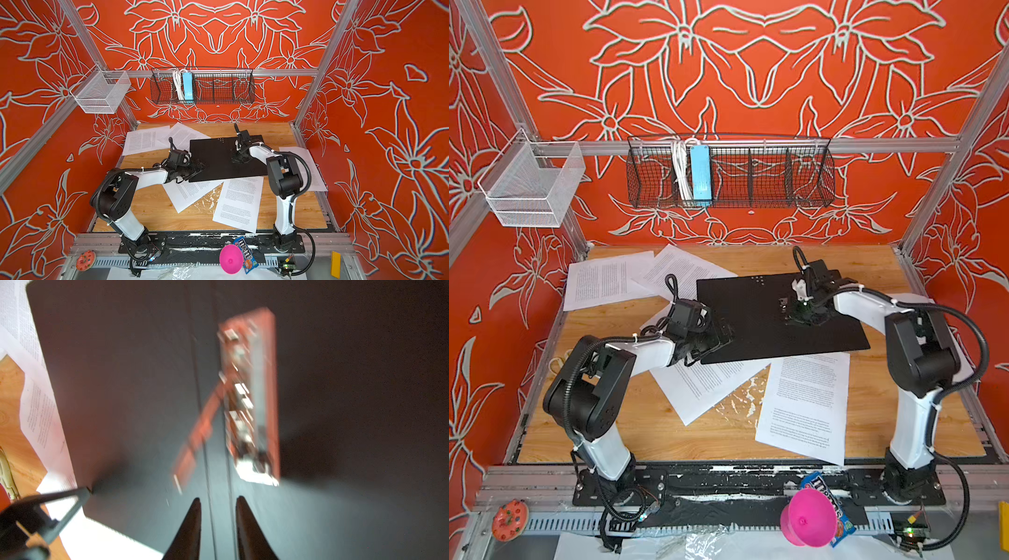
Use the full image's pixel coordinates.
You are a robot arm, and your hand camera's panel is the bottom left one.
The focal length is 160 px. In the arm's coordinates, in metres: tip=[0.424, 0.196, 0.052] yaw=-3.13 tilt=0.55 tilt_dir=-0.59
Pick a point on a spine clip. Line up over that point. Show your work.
Spine clip: pixel (253, 396)
Spot straight below the gripper: (235, 478)
Gap right in the picture ≈ 0.012 m
Gap up in the picture ≈ 0.060 m
Picture right, in the arm's axes = (cos(yaw), sin(yaw)) = (cos(-3.13), sin(-3.13)) = (-1.000, -0.012)
Picture up, in the arm's axes = (-sin(yaw), cos(yaw)) = (0.012, -1.000)
Move = gap right × picture right + gap up × picture up = 0.012 × (-1.000, -0.012) + 0.060 × (0.012, -1.000) = (-0.011, -0.060) m
Target = tip + move = (0.424, 0.196) + (-0.011, -0.060) = (0.413, 0.136) m
Distance to move = √((-0.011)² + (-0.060)²) = 0.061 m
Lined up already (within 0.02 m)? 0.061 ≥ 0.02, so no
